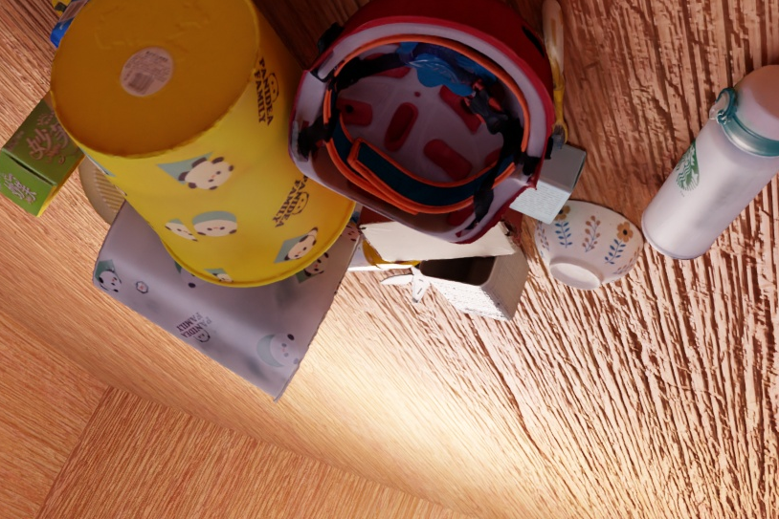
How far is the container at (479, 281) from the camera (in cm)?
104.2
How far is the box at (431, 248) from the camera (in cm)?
95.2
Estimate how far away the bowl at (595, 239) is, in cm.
93.1
